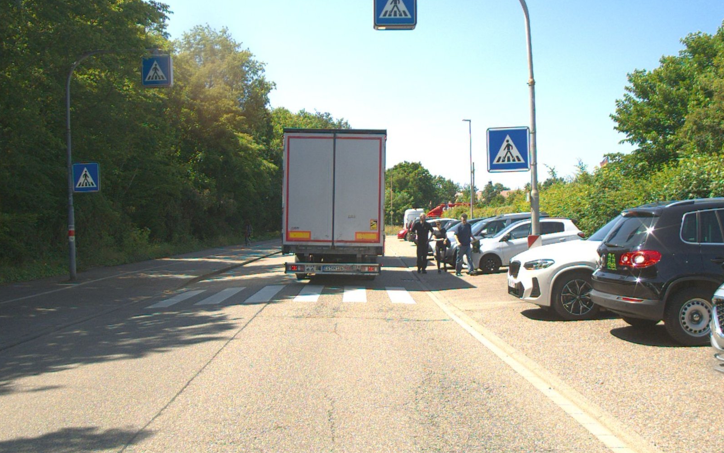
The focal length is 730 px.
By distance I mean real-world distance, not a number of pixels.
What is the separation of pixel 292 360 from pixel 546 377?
2.78 metres

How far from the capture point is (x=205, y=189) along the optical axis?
150 ft

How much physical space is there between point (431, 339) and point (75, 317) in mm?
7054

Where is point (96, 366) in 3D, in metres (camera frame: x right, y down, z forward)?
(-3.04, 1.52, 8.28)

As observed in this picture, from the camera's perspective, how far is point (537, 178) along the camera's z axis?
39.2m

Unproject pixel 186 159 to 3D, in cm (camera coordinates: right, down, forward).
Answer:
(-1124, -410, 4664)

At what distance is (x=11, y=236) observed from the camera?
1983 cm

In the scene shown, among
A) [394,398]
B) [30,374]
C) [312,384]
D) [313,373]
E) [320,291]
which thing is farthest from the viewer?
[320,291]

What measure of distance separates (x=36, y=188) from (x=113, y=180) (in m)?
13.1

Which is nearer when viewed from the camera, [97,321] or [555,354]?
[555,354]

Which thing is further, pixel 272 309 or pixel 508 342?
pixel 272 309

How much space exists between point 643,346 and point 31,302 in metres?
12.3

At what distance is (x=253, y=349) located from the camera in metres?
8.88

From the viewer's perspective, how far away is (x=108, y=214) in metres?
30.5

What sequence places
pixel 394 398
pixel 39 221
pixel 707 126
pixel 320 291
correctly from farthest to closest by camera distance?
pixel 39 221 > pixel 707 126 > pixel 320 291 > pixel 394 398

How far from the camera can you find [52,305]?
15.0 meters

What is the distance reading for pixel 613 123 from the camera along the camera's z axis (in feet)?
118

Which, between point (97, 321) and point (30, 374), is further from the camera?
point (97, 321)

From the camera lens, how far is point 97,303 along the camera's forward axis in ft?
51.2

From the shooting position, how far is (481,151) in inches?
561

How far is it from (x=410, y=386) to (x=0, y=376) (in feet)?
15.2

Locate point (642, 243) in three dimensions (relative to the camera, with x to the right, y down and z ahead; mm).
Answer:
(3402, 198, 8929)

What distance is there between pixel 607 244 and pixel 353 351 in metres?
3.80
